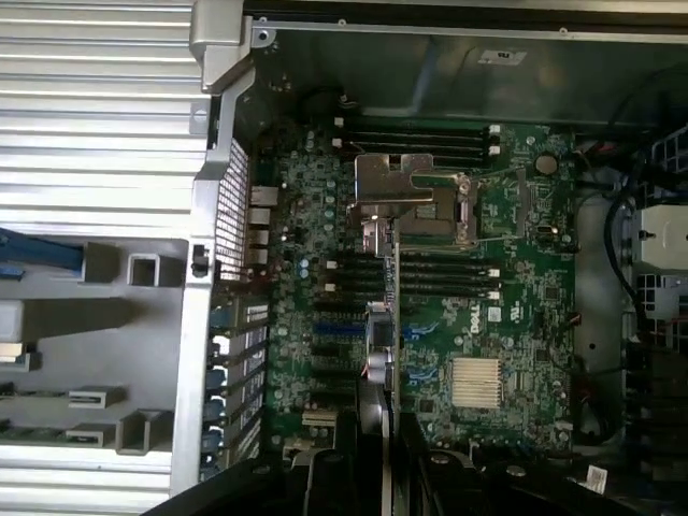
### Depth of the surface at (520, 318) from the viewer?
15.5 inches.

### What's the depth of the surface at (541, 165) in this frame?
15.9 inches.

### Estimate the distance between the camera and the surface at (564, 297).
15.6 inches.

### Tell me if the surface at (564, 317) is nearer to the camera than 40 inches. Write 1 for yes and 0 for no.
1

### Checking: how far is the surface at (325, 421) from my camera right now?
15.0 inches.

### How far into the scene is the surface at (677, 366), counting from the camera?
12.4 inches.

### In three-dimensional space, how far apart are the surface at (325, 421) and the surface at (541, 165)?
12.4 inches.

